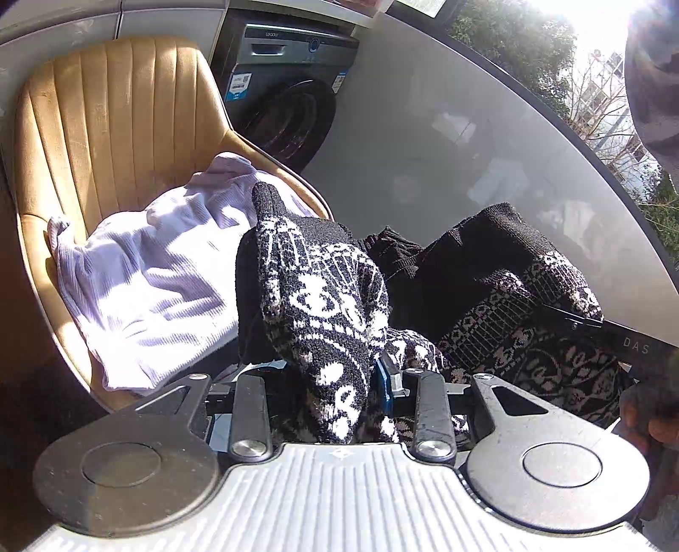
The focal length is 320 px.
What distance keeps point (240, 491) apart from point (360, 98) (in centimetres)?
134.5

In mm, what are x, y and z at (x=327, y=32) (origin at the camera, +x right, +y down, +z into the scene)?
(-41, -797, 790)

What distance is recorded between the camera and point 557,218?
100.9 cm

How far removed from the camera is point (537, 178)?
98.0cm

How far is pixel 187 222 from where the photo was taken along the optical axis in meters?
0.439

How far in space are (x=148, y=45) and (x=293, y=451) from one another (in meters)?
0.697

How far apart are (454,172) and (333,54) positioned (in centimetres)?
63.4

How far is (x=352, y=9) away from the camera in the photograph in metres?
0.788

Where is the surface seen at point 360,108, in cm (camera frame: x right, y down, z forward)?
(8.2, -70.8, 116.7)

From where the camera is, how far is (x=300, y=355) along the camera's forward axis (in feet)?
0.325

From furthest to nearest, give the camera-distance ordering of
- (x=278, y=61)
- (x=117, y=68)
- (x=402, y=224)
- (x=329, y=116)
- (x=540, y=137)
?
1. (x=402, y=224)
2. (x=329, y=116)
3. (x=540, y=137)
4. (x=278, y=61)
5. (x=117, y=68)

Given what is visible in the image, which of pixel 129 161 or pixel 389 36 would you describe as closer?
pixel 129 161

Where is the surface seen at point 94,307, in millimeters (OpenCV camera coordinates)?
(-293, 32, 293)

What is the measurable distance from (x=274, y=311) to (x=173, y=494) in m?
0.069

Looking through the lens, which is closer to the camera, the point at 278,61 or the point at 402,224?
the point at 278,61

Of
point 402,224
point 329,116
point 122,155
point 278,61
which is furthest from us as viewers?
point 402,224

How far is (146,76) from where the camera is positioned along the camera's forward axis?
433 mm

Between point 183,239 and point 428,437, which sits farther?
point 183,239

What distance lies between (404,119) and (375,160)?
8.91 inches

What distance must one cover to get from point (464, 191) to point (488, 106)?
35.7 centimetres

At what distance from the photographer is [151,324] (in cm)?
35.3

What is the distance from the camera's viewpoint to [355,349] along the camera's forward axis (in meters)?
0.107

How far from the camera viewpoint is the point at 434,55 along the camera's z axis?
90.5 cm
